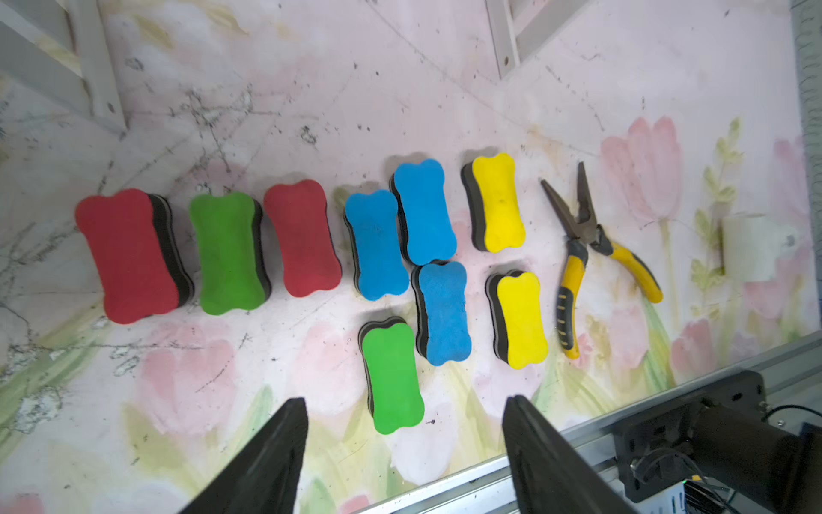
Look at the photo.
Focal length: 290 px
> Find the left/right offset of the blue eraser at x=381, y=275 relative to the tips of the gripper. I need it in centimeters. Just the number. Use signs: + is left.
1.7
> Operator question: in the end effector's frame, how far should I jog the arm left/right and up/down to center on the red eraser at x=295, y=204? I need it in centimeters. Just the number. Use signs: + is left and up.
[7.2, 2.7]
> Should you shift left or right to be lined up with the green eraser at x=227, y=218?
left
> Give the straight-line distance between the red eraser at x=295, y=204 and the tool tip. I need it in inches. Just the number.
5.6
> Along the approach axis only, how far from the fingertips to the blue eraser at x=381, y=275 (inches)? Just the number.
4.4
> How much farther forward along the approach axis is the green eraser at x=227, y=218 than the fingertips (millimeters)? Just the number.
106
